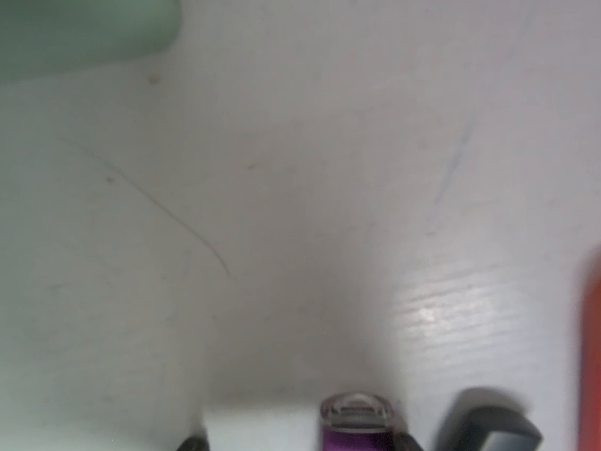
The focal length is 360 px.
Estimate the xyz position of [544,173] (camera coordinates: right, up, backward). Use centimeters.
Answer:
(4.5, 0.9, -6.6)

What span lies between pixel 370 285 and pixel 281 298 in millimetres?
19

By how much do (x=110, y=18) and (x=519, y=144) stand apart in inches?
2.80

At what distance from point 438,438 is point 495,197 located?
0.200 feet

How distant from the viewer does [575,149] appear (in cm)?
6.4

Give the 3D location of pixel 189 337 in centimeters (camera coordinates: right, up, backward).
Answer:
(-2.5, -2.4, -8.0)

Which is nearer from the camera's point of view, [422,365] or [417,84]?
[417,84]

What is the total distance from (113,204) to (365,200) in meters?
0.049

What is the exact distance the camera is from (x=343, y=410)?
0.084 metres

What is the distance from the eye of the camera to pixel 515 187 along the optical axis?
6.7 cm

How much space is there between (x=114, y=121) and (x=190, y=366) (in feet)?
0.171

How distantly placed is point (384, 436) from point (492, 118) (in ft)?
0.227

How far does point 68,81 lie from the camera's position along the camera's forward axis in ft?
0.206

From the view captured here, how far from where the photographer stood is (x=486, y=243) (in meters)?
0.071

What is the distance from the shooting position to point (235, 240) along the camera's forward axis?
7.2cm

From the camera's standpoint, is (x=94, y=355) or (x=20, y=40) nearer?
(x=20, y=40)

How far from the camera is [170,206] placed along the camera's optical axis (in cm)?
7.0

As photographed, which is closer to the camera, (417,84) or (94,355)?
(417,84)

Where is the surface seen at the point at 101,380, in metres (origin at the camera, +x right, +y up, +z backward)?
(-0.048, -0.035, -0.084)

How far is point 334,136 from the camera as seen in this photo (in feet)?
0.213

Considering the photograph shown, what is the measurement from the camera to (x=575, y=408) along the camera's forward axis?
3.38 inches
